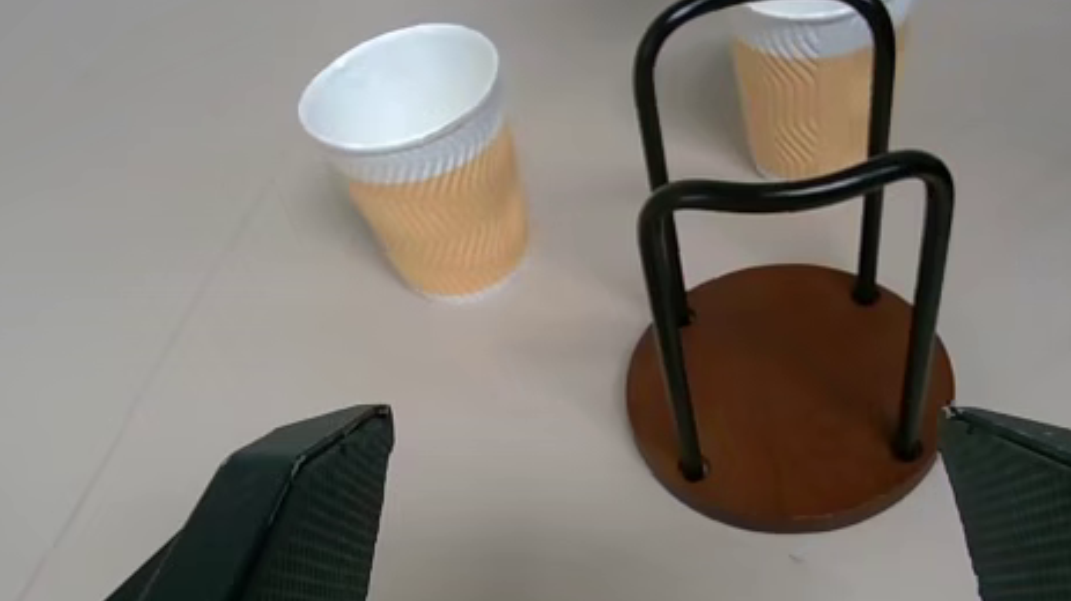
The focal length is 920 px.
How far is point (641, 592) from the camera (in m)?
0.27
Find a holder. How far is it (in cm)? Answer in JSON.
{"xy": [801, 449], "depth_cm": 27.7}
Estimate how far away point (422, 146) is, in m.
0.30
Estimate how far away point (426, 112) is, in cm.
35.4
